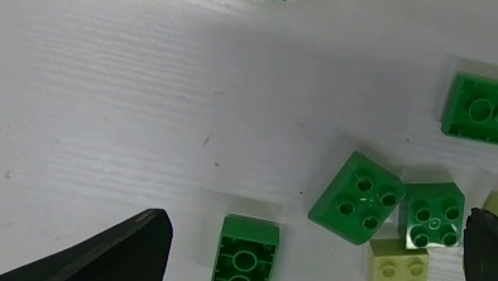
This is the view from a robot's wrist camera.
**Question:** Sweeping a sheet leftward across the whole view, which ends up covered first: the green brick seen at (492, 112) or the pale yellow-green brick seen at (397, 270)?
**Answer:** The green brick

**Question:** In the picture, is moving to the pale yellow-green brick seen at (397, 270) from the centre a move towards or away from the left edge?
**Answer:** Away from

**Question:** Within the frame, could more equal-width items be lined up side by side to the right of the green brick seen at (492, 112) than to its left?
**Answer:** No

